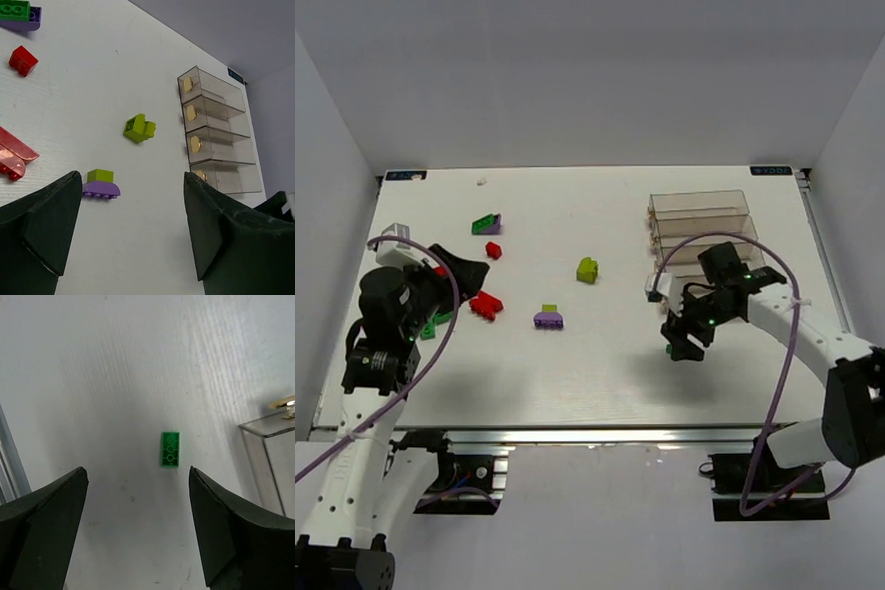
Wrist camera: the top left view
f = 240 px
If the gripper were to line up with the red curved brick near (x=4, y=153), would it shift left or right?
left
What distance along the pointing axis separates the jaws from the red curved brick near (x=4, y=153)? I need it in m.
0.108 metres
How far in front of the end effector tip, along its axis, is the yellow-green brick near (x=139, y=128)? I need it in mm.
245 millimetres
